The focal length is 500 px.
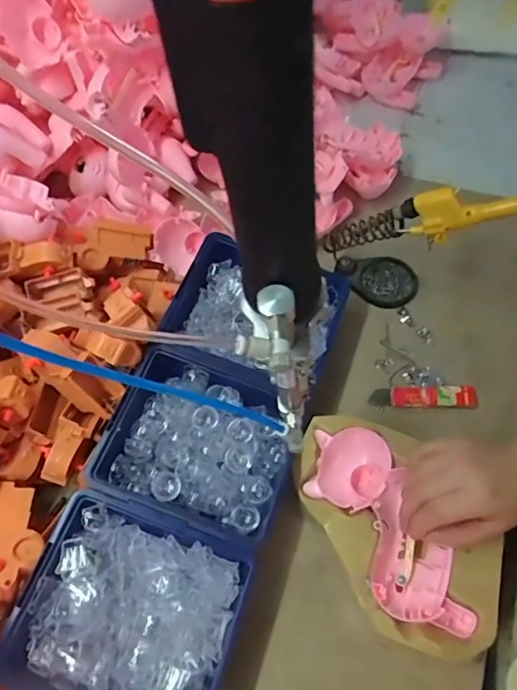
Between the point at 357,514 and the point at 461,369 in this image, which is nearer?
the point at 357,514

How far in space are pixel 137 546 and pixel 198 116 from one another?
0.361m

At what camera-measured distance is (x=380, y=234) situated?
1.644 ft

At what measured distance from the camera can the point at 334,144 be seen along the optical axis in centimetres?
58.9

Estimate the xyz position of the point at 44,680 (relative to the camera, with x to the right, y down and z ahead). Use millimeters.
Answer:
(-156, 245, 365)

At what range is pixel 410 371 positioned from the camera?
1.701 ft

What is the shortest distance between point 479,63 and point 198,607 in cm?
70.2

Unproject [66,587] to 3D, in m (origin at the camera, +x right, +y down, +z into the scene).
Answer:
(-0.149, 0.188, 0.389)

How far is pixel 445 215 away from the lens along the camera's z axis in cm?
45.5

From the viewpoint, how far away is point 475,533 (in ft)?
1.259

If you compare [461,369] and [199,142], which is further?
[461,369]

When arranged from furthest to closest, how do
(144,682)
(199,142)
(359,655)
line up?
1. (359,655)
2. (144,682)
3. (199,142)

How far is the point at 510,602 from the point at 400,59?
640mm

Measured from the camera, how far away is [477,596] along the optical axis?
0.391 metres

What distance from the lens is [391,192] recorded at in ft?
2.132

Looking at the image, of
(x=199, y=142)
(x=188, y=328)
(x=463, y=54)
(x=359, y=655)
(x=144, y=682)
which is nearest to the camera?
(x=199, y=142)

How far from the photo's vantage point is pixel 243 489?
44.4 cm

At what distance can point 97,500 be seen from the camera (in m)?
0.416

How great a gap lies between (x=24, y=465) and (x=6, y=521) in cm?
5.0

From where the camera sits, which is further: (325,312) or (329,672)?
(325,312)

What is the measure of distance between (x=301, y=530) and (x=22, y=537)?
23.8 cm

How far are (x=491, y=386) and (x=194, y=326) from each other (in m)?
0.307

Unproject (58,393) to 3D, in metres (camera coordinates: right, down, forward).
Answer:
(-0.182, 0.044, 0.456)
